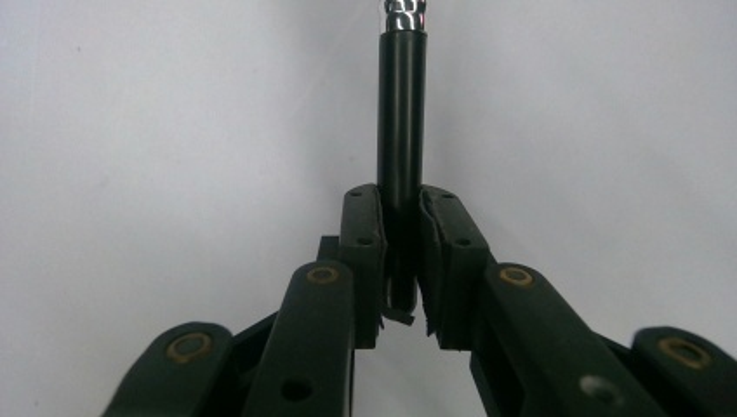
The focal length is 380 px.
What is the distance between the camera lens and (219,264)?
136mm

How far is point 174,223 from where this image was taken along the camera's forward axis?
13.5 centimetres

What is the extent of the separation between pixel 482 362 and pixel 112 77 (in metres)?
0.151

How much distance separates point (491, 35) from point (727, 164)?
10.5cm

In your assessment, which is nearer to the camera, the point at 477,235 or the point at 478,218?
the point at 477,235

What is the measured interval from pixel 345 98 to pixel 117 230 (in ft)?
0.311

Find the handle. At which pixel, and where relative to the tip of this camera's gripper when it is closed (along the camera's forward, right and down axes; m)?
(400,113), offset (-0.030, -0.002, -0.027)

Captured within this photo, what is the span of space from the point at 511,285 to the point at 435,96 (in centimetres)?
9.2

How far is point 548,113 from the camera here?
0.468 ft

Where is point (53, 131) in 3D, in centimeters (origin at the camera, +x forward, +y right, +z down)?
(13.4, -11.2, -2.8)

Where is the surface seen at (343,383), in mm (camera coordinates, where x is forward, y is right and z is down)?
(47, -3, 22)

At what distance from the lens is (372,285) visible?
7.4 cm

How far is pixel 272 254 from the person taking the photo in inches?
5.40

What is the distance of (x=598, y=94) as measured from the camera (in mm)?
144

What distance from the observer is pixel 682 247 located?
145 mm

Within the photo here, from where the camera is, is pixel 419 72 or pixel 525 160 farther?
pixel 525 160

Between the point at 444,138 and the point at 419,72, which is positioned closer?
the point at 419,72

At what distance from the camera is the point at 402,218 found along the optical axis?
3.61 inches
